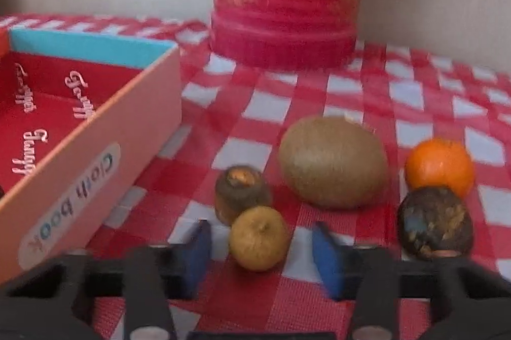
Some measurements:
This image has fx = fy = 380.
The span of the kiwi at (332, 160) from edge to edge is 55 millimeters.
